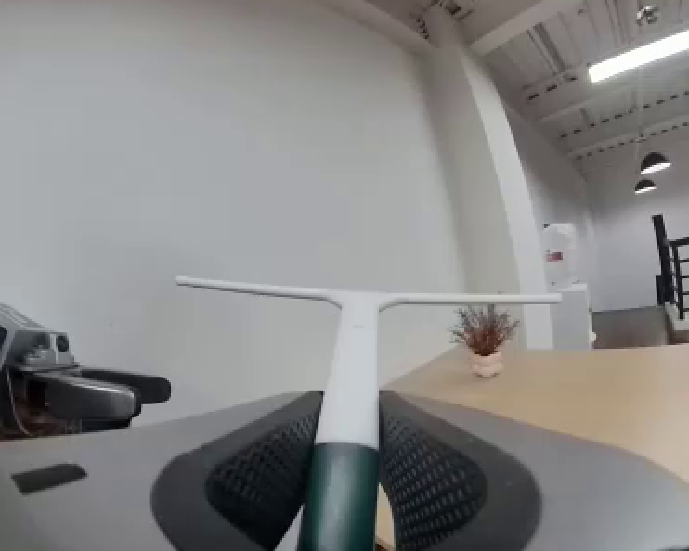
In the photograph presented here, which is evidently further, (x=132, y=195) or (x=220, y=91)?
(x=220, y=91)

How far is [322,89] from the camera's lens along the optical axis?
986 millimetres

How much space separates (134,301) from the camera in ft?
1.998

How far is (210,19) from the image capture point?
70.6 centimetres

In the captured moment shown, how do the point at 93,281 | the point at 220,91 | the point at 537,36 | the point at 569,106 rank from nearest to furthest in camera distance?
the point at 93,281, the point at 220,91, the point at 537,36, the point at 569,106

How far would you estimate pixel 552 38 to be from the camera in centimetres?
159.4

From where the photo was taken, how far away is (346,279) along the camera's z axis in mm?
998

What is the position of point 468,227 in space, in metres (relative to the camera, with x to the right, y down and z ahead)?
(0.707, -0.264, 1.490)

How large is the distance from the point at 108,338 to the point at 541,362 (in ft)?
4.445

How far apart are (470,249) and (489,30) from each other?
147.9cm

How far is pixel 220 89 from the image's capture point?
0.742 metres

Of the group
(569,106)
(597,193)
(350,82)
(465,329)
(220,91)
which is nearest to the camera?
(220,91)

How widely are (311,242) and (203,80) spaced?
640 millimetres

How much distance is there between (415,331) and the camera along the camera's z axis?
1202 millimetres

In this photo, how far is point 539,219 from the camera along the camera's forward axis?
252.6cm

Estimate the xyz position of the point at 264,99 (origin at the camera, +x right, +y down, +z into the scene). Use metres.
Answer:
(-0.282, -0.604, 0.837)

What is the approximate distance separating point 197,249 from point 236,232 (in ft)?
0.397

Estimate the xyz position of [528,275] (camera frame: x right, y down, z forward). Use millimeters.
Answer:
(1047, 21, 1433)

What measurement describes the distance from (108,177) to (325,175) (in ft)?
2.249

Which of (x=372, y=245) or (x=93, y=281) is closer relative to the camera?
(x=93, y=281)

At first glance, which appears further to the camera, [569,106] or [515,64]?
[569,106]

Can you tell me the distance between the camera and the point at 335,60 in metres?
1.038

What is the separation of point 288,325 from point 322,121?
759 mm
